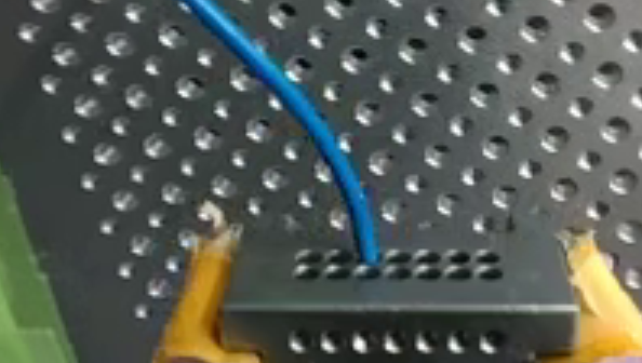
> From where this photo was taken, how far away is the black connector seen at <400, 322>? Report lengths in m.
0.114 m
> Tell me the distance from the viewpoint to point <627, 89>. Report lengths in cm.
31.0 cm
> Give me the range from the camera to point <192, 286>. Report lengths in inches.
5.0 in
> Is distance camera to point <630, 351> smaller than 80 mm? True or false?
false
